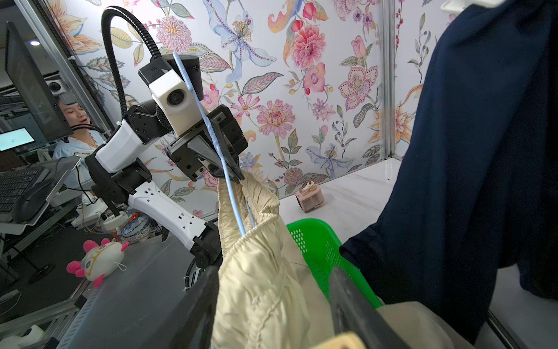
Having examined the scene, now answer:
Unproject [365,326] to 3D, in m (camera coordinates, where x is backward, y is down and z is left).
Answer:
(-0.061, 0.047, -0.029)

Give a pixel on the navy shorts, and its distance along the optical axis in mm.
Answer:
[483, 151], 206 mm

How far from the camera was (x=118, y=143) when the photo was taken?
1.201 ft

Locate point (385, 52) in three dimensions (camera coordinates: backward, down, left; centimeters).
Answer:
(-72.1, -39.5, -41.8)

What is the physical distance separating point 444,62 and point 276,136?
0.620 m

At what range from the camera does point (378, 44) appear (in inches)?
28.36

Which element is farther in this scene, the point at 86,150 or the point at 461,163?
the point at 86,150

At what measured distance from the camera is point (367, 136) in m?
0.858

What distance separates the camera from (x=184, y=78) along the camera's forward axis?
0.199 metres

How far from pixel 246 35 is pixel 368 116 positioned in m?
0.560

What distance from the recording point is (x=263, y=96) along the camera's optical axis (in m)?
0.725

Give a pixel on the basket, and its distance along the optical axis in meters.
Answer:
(319, 251), 0.505 meters

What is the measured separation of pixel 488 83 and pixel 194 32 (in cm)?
69.9

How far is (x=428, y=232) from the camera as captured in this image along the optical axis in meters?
0.254

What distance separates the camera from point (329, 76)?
739 millimetres

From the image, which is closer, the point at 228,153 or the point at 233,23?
the point at 228,153

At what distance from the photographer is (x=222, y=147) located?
0.235 m

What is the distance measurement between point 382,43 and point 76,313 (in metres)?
1.299

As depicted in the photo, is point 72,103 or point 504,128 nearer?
point 504,128

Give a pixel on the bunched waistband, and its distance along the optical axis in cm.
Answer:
(253, 193), 25.3 cm
